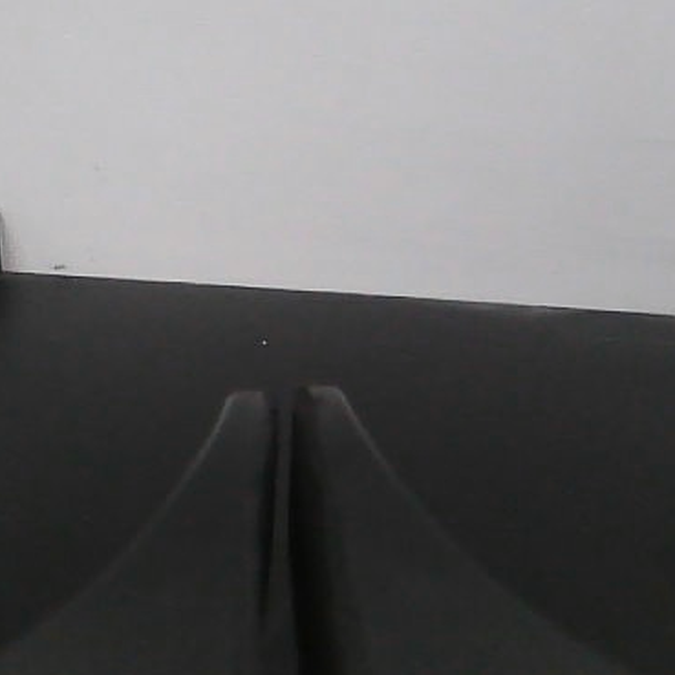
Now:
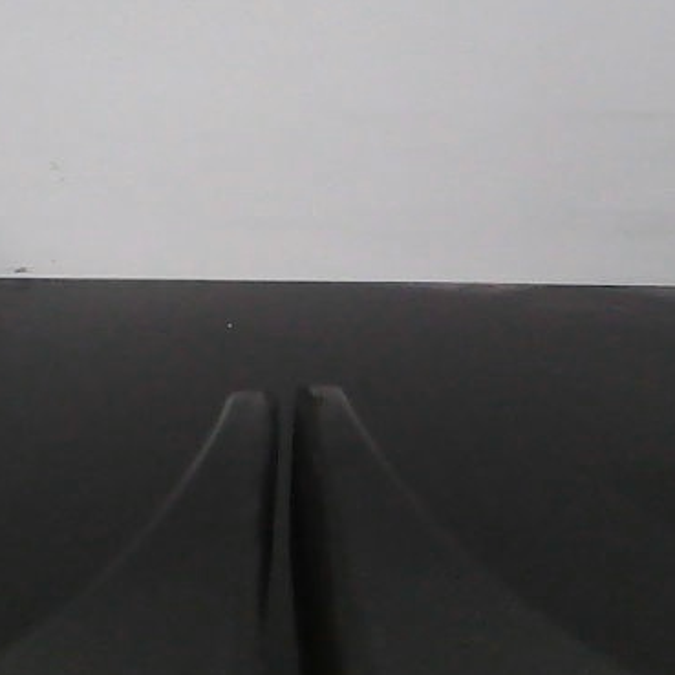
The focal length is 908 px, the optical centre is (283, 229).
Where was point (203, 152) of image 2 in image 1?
[243, 160]
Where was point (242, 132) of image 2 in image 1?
[282, 142]
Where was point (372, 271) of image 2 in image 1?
[406, 285]
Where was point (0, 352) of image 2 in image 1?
[37, 360]
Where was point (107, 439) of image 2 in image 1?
[138, 469]
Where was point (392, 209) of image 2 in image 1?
[430, 225]
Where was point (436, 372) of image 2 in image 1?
[466, 406]
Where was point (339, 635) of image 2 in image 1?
on the gripper
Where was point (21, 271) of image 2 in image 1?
[60, 268]
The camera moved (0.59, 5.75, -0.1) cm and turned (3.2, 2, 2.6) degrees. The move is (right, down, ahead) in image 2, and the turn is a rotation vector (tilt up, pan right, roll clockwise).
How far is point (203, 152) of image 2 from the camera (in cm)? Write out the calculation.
Same point in image 1: (243, 160)
Lens distortion: small
With the camera's turn undone = (243, 160) rotated by (-3.2, -2, -2.6) degrees = (209, 213)
Shift in y = 213 − 152 = 61 px
Pixels from centre = 213 − 229 = -16 px
Depth = (focal length × move down − pixels from centre × move ahead) ÷ shift = (908 × 5.75 − (-16) × (-0.1)) ÷ 61 = (5221 − 1.6) ÷ 61 = 5219.4 ÷ 61 = 85.6 cm
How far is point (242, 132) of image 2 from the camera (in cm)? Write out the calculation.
Same point in image 1: (282, 142)
Lens distortion: small
With the camera's turn undone = (282, 142) rotated by (-3.2, -2, -2.6) degrees = (248, 194)
Shift in y = 194 − 132 = 62 px
Pixels from centre = 194 − 229 = -35 px
Depth = (focal length × move down − pixels from centre × move ahead) ÷ shift = (908 × 5.75 − (-35) × (-0.1)) ÷ 62 = (5221 − 3.5) ÷ 62 = 5217.5 ÷ 62 = 84.2 cm
